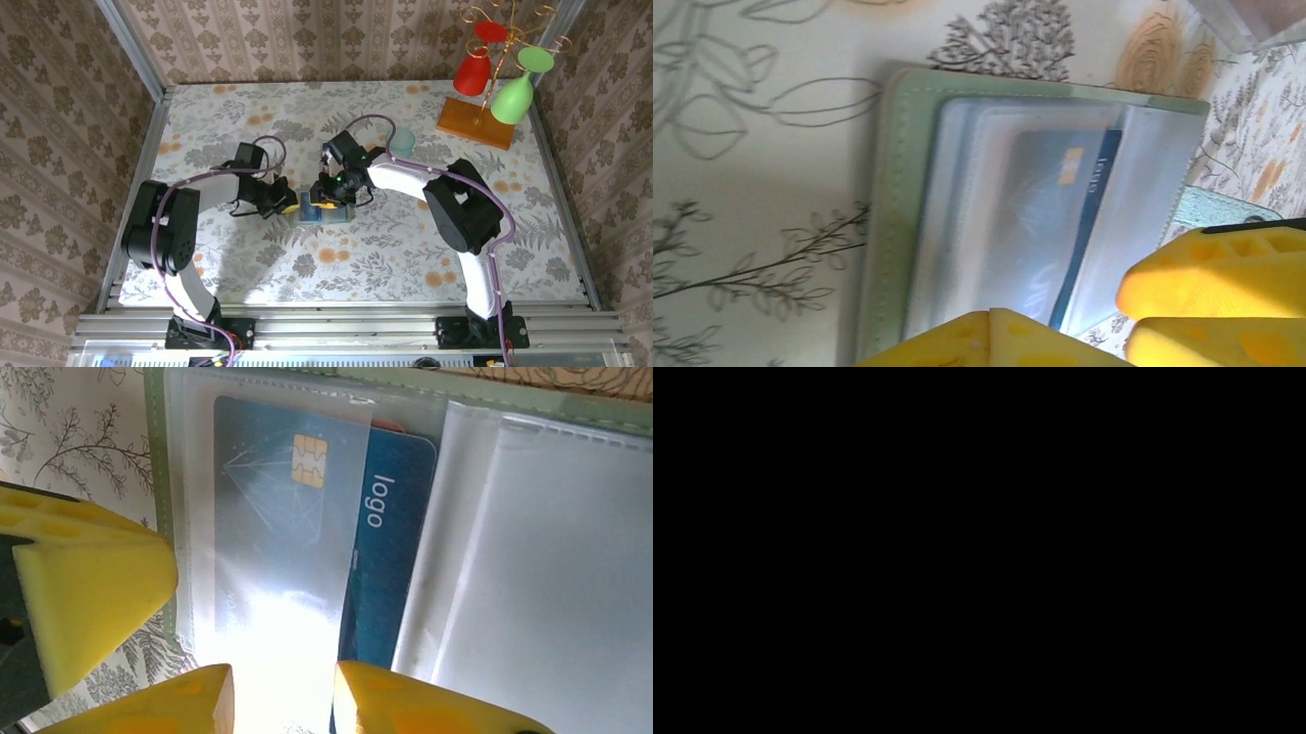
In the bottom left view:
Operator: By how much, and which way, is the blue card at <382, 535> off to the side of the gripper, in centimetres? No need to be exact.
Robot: 2 centimetres right
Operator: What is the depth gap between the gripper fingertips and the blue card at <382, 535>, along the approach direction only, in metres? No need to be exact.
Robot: 0.02 metres
